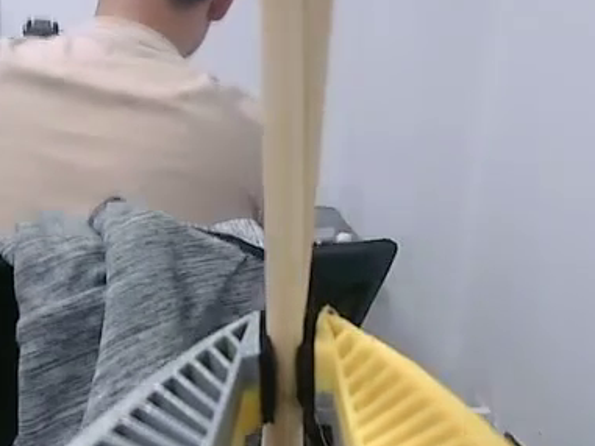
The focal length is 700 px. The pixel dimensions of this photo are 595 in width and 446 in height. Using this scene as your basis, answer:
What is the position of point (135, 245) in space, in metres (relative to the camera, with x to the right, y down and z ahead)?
(-0.107, 0.015, 0.473)

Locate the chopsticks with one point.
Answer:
(285, 117)

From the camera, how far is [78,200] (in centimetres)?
63.0

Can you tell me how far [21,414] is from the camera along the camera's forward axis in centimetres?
43.4

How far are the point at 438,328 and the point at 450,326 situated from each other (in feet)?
0.176

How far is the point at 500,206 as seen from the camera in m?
1.570

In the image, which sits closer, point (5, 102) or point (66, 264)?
point (66, 264)

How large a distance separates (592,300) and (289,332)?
1240 millimetres

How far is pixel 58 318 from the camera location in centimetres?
45.3

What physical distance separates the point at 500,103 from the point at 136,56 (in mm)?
1077

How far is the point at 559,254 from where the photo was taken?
4.426 ft

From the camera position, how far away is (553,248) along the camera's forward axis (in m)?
1.367

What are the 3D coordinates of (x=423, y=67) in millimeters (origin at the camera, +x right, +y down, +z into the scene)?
(330, -406, 1820)

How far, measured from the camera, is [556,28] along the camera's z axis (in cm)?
137.3

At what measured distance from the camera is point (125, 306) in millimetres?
450

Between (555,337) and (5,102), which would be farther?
(555,337)

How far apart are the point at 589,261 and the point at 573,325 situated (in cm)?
13.2

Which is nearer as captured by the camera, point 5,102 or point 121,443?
point 121,443
